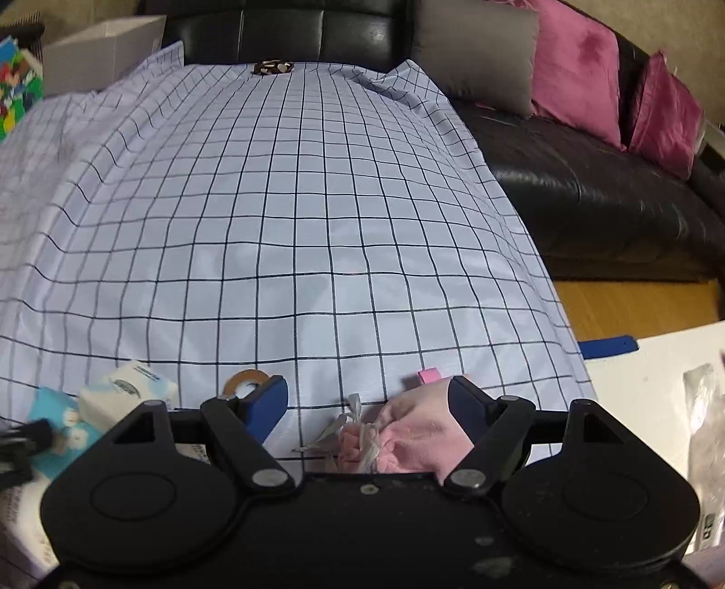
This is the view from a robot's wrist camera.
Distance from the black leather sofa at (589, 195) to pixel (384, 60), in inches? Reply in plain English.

Somewhere around 28.0 inches.

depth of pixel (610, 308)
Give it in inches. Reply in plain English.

I'd say 35.6 inches.

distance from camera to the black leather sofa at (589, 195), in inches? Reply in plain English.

24.7 inches from the camera.

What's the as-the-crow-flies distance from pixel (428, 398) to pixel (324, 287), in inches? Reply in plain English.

roughly 5.5 inches

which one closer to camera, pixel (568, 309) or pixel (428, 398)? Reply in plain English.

Going with pixel (428, 398).

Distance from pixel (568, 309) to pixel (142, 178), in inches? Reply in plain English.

I get 40.4 inches.

